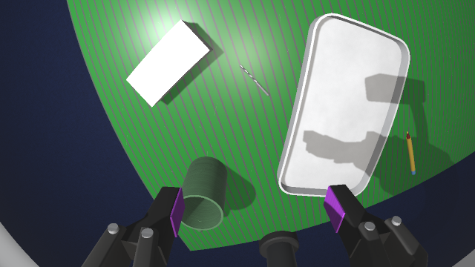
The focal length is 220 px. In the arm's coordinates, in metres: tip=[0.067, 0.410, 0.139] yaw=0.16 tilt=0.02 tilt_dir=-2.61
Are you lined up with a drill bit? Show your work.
Drill bit: at (254, 80)
Spot straight below the gripper: (246, 93)
Gap right in the image ≈ 0.012 m
Gap up in the image ≈ 0.019 m
Image right, in the arm's axes = (cos(yaw), sin(yaw)) = (cos(0.16), sin(0.16)) = (0.987, 0.159)
Image up, in the arm's axes = (-sin(yaw), cos(yaw)) = (-0.159, 0.987)
Move = gap right · image right + gap up · image up = 0.012 · (0.987, 0.159) + 0.019 · (-0.159, 0.987) = (0.009, 0.021) m
Goal = tip + move = (0.067, 0.410) + (0.009, 0.021) = (0.076, 0.431) m
Distance to move = √(0.009² + 0.021²) = 0.023 m
Lined up (within 0.02 m)? 0.023 ≥ 0.02, so no
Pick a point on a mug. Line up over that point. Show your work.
Mug: at (208, 186)
Spot straight below the gripper: (246, 93)
Gap right in the image ≈ -0.051 m
Gap up in the image ≈ -0.108 m
Image right, in the arm's axes = (cos(yaw), sin(yaw)) = (cos(0.16), sin(0.16)) = (0.987, 0.159)
Image up, in the arm's axes = (-sin(yaw), cos(yaw)) = (-0.159, 0.987)
Move = gap right · image right + gap up · image up = -0.051 · (0.987, 0.159) + (-0.108) · (-0.159, 0.987) = (-0.033, -0.115) m
Goal = tip + move = (0.067, 0.410) + (-0.033, -0.115) = (0.034, 0.295) m
Distance to move = √((-0.033)² + (-0.115)²) = 0.120 m
Already lined up (within 0.02 m)? 0.120 ≥ 0.02, so no
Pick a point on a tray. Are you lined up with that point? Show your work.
Tray: at (342, 106)
Spot straight below the gripper: (246, 93)
Gap right in the image ≈ 0.153 m
Gap up in the image ≈ -0.015 m
Image right, in the arm's axes = (cos(yaw), sin(yaw)) = (cos(0.16), sin(0.16)) = (0.987, 0.159)
Image up, in the arm's axes = (-sin(yaw), cos(yaw)) = (-0.159, 0.987)
Move = gap right · image right + gap up · image up = 0.153 · (0.987, 0.159) + (-0.015) · (-0.159, 0.987) = (0.153, 0.010) m
Goal = tip + move = (0.067, 0.410) + (0.153, 0.010) = (0.220, 0.420) m
Distance to move = √(0.153² + 0.010²) = 0.153 m
Lined up (within 0.02 m)? 0.153 ≥ 0.02, so no
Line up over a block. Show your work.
Block: at (168, 62)
Spot straight below the gripper: (246, 93)
Gap right in the image ≈ -0.101 m
Gap up in the image ≈ 0.051 m
Image right, in the arm's axes = (cos(yaw), sin(yaw)) = (cos(0.16), sin(0.16)) = (0.987, 0.159)
Image up, in the arm's axes = (-sin(yaw), cos(yaw)) = (-0.159, 0.987)
Move = gap right · image right + gap up · image up = -0.101 · (0.987, 0.159) + 0.051 · (-0.159, 0.987) = (-0.108, 0.034) m
Goal = tip + move = (0.067, 0.410) + (-0.108, 0.034) = (-0.041, 0.444) m
Distance to move = √((-0.108)² + 0.034²) = 0.113 m
Already lined up (within 0.02 m)? 0.113 ≥ 0.02, so no
